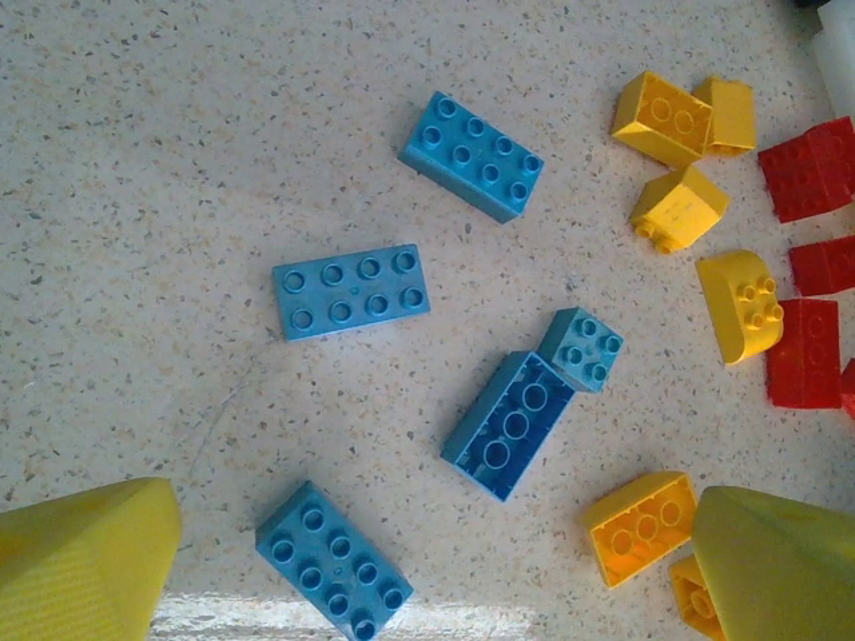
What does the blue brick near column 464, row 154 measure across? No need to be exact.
35 mm
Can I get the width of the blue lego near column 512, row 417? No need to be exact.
36 mm
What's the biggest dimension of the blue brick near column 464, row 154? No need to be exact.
61 mm
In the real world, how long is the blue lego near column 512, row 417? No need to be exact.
63 mm
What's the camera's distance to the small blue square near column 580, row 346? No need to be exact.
255 mm
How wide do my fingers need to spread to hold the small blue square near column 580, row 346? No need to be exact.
35 mm
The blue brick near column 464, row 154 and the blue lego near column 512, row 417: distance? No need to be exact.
124 mm
